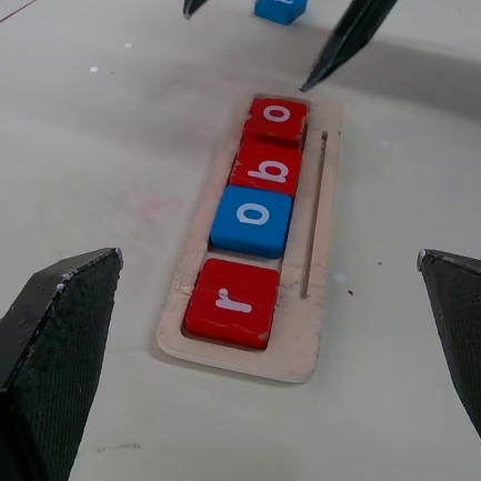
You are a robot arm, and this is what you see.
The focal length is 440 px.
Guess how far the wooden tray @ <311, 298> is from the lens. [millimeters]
166 mm.
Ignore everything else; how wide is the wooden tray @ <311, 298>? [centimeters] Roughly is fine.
6 cm.
